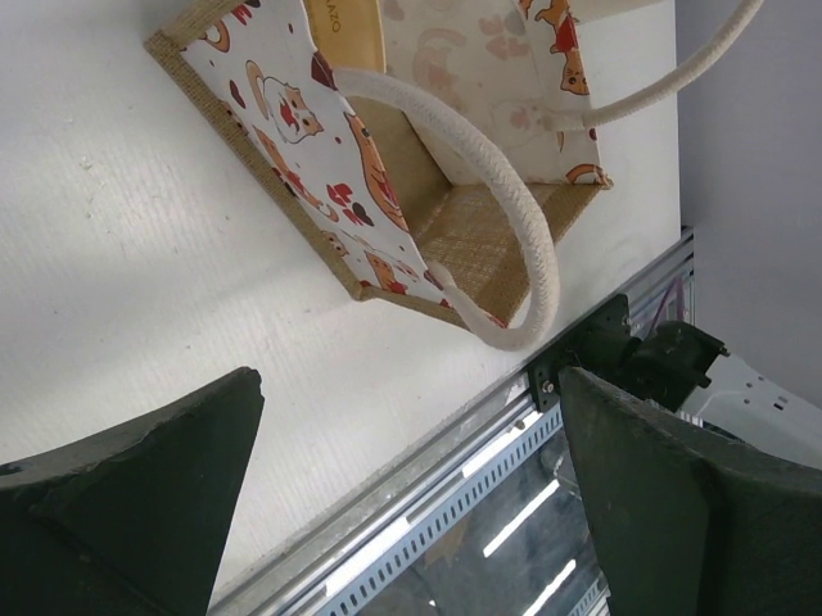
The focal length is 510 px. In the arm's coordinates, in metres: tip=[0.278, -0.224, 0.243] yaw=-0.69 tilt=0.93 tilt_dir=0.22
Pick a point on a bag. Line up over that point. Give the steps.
Bag: pixel (424, 268)
Where the gripper would land: (191, 289)
Gap right in the picture ≈ 0.073 m
Gap up in the picture ≈ 0.020 m
Picture right, in the arm's axes = (cos(yaw), sin(yaw)) = (cos(-0.69), sin(-0.69)) = (0.771, -0.637)
Picture up, in the arm's axes = (-sin(yaw), cos(yaw)) = (0.637, 0.771)
Move = gap right × picture right + gap up × picture up = 0.073 × (0.771, -0.637) + 0.020 × (0.637, 0.771) = (0.069, -0.031) m
New position = tip + move = (0.278, -0.224) + (0.069, -0.031) = (0.347, -0.255) m
Distance to move = √(0.069² + (-0.031)²) = 0.076 m
Lined up before the move (within 0.02 m)? 0.076 ≥ 0.02, so no
